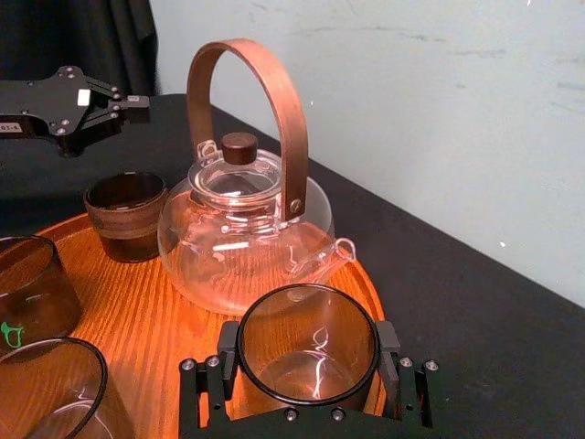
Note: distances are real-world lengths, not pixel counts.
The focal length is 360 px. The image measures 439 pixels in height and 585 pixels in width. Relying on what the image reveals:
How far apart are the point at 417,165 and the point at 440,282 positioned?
0.453 ft

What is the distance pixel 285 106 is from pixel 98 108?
0.21 meters

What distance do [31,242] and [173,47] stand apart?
0.72m

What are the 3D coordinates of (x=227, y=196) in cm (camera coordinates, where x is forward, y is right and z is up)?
(25.6, -4.8, 2.1)

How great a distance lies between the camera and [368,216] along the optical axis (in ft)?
1.35

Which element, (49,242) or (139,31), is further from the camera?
(139,31)

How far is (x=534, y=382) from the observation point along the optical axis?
244mm

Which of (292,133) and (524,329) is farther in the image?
(524,329)

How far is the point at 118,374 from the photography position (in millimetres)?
240

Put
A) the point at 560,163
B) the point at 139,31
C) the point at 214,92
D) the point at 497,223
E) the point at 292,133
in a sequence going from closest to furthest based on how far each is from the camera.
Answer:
the point at 292,133 → the point at 560,163 → the point at 497,223 → the point at 214,92 → the point at 139,31

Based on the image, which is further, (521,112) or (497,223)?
(497,223)

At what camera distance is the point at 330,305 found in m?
0.19

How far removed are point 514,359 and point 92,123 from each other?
379 mm

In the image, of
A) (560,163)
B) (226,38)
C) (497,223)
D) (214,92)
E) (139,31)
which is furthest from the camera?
(139,31)

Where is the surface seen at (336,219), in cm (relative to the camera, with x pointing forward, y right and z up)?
(40.2, 4.7, 0.6)

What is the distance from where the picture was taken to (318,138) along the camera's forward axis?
51.9cm

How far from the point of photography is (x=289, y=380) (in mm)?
190

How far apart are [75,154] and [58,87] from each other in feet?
0.21

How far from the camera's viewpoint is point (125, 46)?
0.89 meters

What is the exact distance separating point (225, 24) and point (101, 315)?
54.2cm

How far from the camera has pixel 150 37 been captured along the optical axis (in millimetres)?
911

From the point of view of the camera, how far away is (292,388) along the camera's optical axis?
18.7cm

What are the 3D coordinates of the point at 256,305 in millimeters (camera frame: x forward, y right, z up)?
(180, -19, -40)
